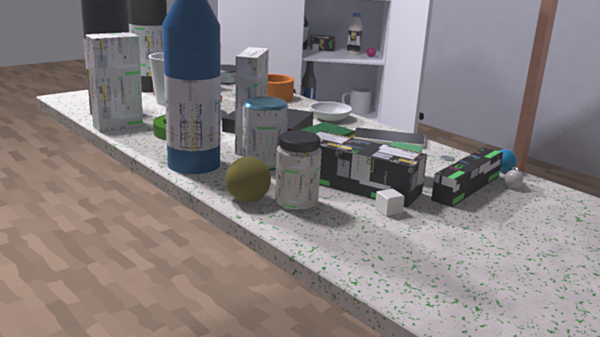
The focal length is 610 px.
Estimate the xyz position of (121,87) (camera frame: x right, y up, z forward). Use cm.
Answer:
(-33.7, 15.3, 116.2)

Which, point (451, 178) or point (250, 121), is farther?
point (250, 121)

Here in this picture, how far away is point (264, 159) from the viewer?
3.330ft

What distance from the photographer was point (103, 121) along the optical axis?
3.817 feet

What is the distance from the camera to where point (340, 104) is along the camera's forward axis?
4.441 ft

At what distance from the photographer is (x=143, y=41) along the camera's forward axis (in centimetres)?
140.7

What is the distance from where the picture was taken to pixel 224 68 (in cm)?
156.9

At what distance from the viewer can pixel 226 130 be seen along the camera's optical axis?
1.202m

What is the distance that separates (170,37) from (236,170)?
0.761 feet

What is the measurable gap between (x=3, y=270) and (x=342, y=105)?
5.095 ft

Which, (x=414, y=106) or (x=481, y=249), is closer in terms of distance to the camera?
(x=481, y=249)

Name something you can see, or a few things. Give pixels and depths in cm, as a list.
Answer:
- box [466,176]: 93.3 cm
- ball [508,160]: 105.1 cm
- block [389,202]: 87.6 cm
- bottle [192,82]: 94.3 cm

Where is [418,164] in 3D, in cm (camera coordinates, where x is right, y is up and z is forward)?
(17.7, 0.6, 91.3)

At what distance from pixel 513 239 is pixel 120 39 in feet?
2.508

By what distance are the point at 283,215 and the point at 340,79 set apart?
187.8 centimetres

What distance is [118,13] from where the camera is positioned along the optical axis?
119.0cm

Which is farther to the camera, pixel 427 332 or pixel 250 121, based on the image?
pixel 250 121

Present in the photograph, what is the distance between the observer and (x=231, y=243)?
250.3 cm
